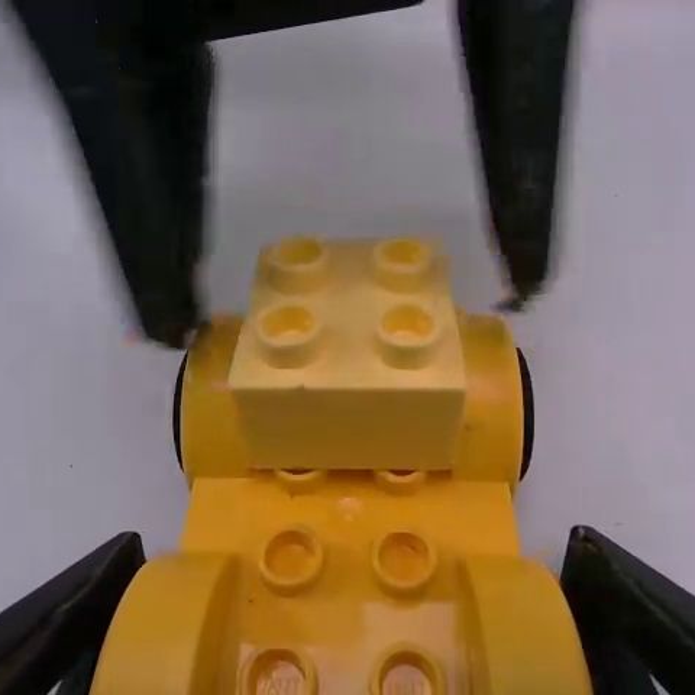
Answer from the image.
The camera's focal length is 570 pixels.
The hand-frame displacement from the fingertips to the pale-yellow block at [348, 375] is 1 mm left, 36 mm up and 1 mm back.
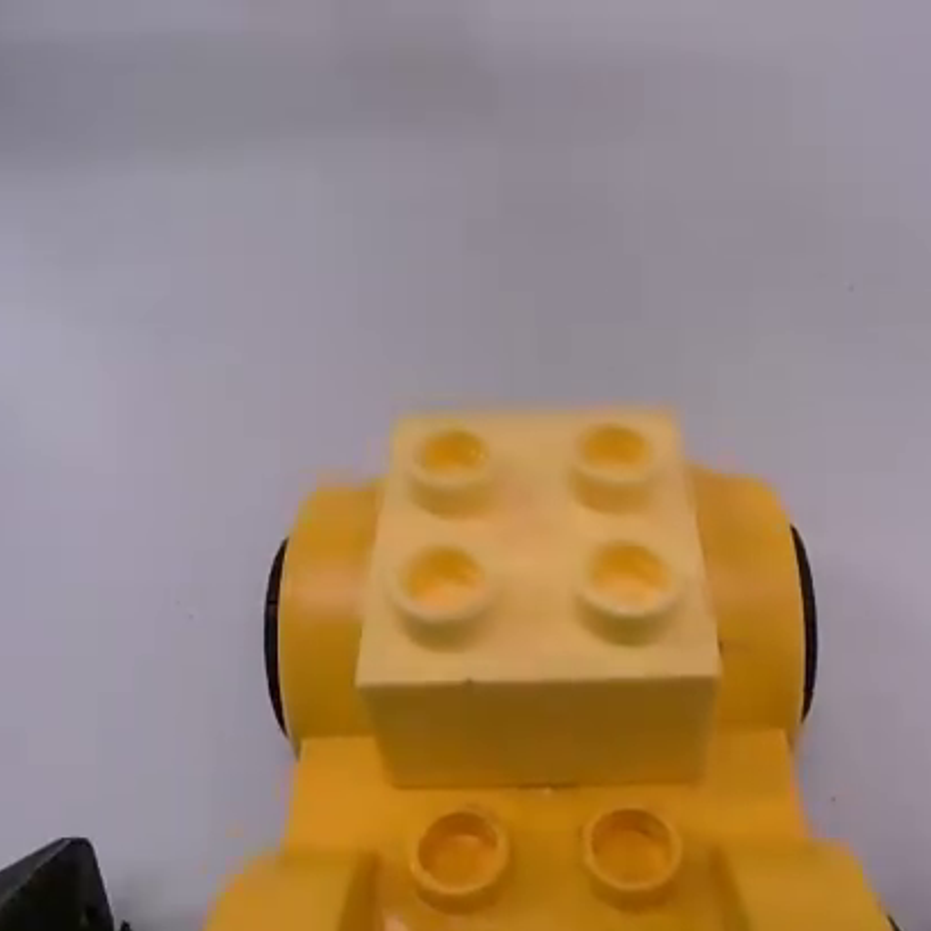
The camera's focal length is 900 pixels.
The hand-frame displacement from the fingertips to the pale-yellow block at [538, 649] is 1 mm left, 31 mm up and 2 mm back.
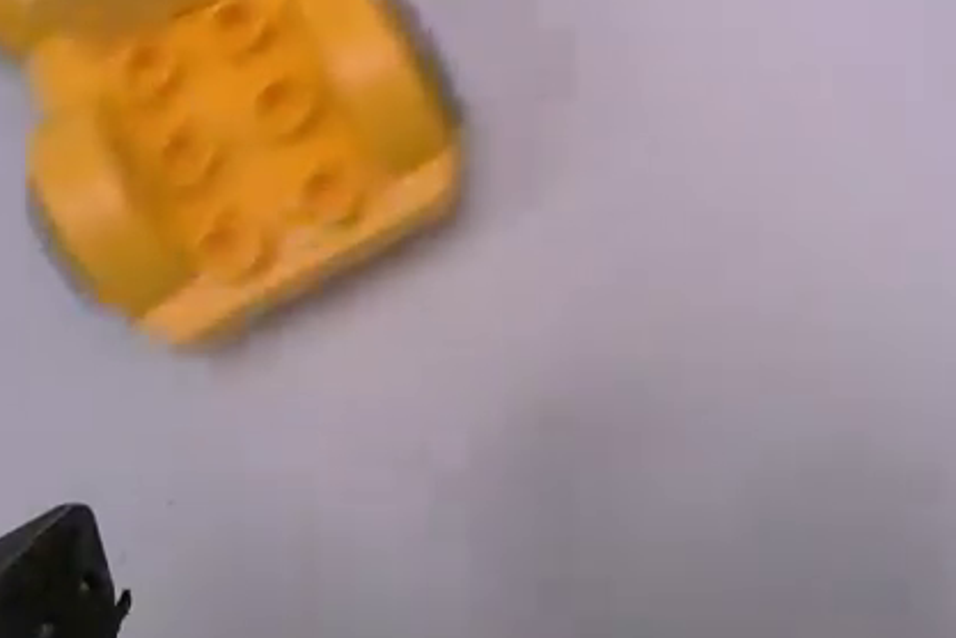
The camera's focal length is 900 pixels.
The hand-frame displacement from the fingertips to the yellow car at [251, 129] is 44 mm left, 27 mm up and 56 mm forward.
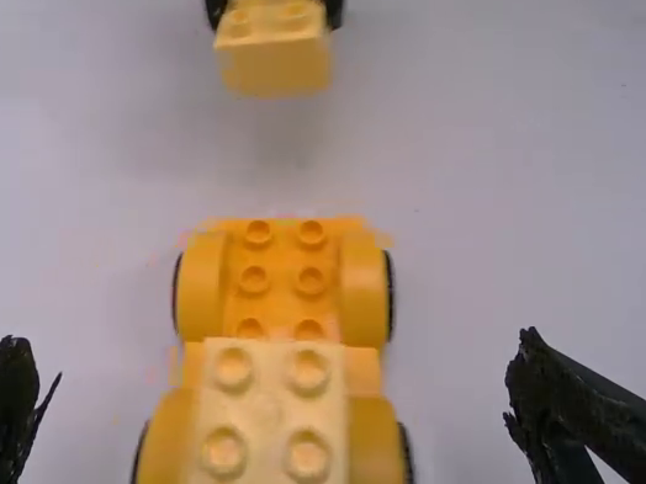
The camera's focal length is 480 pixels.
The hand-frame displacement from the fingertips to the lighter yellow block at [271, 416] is 1 mm right, 12 mm down and 2 mm back.
